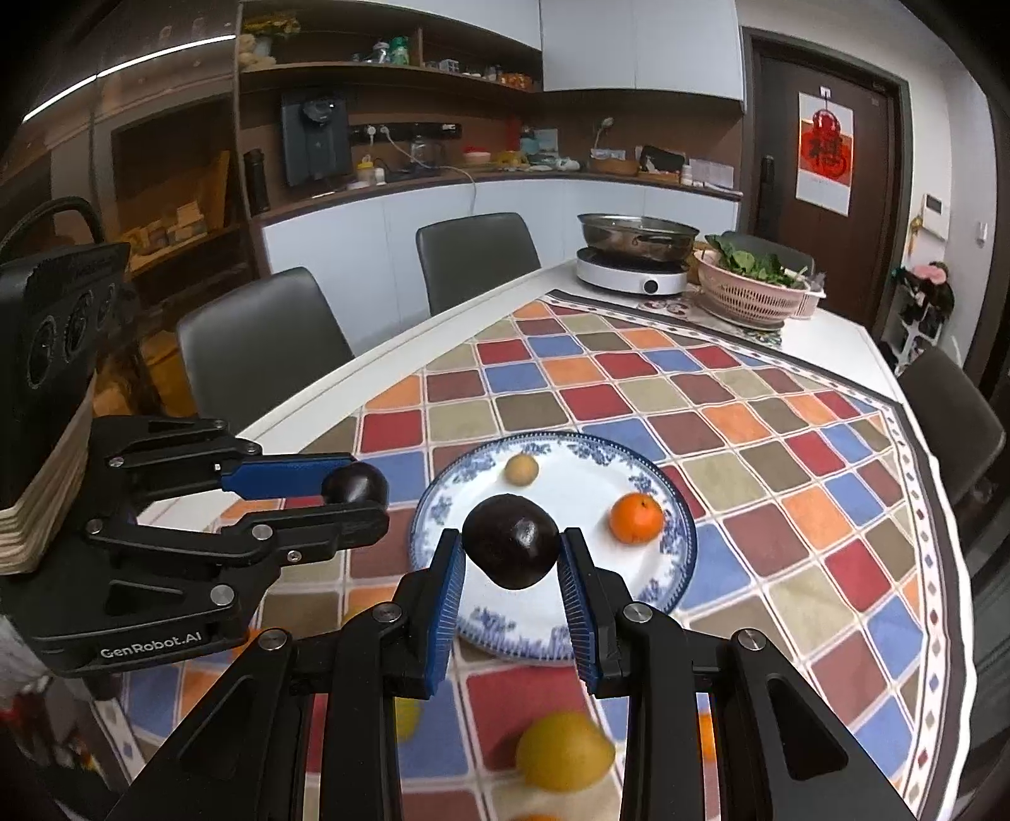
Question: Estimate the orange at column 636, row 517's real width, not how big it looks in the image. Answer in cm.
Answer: 3.9 cm

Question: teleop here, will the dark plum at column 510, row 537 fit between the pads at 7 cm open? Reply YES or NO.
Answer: YES

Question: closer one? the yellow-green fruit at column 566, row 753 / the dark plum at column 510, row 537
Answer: the dark plum

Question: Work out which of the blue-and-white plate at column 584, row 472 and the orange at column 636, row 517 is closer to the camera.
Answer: the orange

